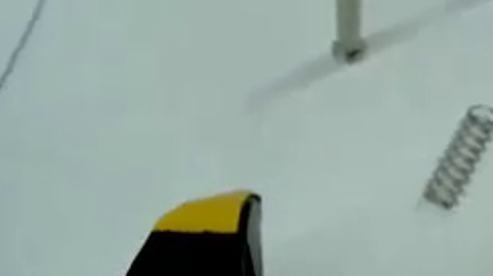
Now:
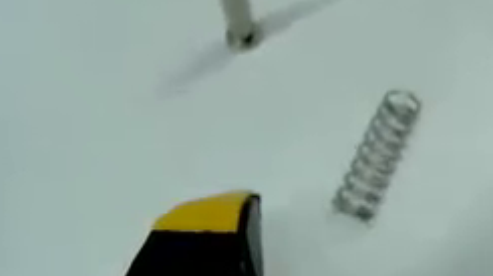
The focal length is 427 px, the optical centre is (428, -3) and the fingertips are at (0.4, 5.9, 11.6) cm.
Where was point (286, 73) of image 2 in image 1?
[383, 90]
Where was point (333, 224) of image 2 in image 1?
[419, 213]
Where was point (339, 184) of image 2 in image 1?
[429, 179]
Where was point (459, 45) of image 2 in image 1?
out of view
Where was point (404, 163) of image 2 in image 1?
[484, 164]
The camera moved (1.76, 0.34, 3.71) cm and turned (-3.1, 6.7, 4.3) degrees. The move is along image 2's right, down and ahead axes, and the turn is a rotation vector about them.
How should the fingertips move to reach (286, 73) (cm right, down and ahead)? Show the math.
In image 1: (383, 90)
Lens distortion: too large to triangulate
Depth by eye ≈ 17.3 cm
Right of the camera ≈ -6.0 cm
Down from the camera ≈ 3.3 cm
Offset = (right, down, depth) − fingertips = (-6.0, 3.3, 17.3) − (0.4, 5.9, 11.6) = (-6.4, -2.6, 5.7) cm
Would the fingertips close on that exact spot? no
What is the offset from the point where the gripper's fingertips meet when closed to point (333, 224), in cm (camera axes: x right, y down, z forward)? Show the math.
In image 1: (419, 213)
Lens distortion: too large to triangulate
Depth by eye ≈ 13.4 cm
Right of the camera ≈ -3.4 cm
Down from the camera ≈ 8.1 cm
Offset = (right, down, depth) − fingertips = (-3.4, 8.1, 13.4) − (0.4, 5.9, 11.6) = (-3.8, 2.2, 1.8) cm
Would the fingertips close on that exact spot? no
